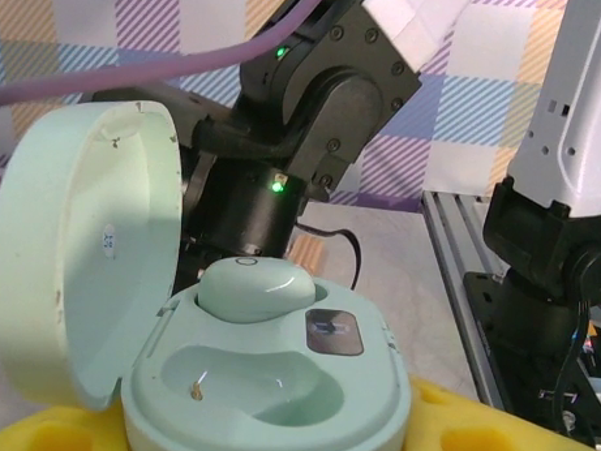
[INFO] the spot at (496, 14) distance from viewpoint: 63.0 centimeters
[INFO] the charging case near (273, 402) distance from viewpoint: 6.6 centimeters
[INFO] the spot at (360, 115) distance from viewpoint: 23.3 centimeters
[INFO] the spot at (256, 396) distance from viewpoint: 6.6 centimeters
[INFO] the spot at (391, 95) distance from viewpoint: 24.5 centimeters
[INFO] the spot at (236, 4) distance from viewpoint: 64.6 centimeters
